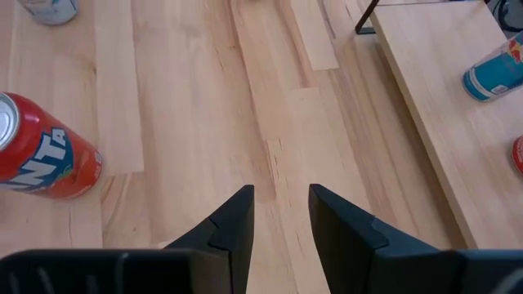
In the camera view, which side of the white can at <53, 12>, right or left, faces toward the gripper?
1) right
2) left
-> 1)
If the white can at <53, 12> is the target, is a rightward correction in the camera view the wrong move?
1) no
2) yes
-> 2)
